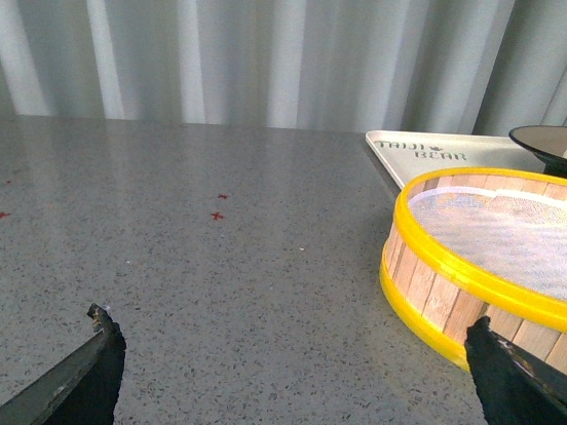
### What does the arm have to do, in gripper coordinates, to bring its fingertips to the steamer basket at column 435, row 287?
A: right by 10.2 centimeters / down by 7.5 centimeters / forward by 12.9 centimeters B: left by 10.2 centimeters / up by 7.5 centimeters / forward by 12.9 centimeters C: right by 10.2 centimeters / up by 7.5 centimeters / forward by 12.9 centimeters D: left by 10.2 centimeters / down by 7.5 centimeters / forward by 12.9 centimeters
A

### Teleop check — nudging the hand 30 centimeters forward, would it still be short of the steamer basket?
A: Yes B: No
B

